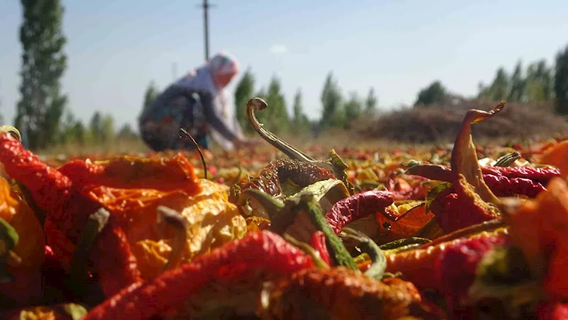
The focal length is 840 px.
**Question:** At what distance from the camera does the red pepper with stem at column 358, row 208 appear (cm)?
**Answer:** Approx. 44.0 centimeters

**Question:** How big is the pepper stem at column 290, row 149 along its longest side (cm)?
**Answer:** Approx. 7.5 centimeters

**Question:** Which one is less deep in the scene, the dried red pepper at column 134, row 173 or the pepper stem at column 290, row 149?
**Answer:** The dried red pepper

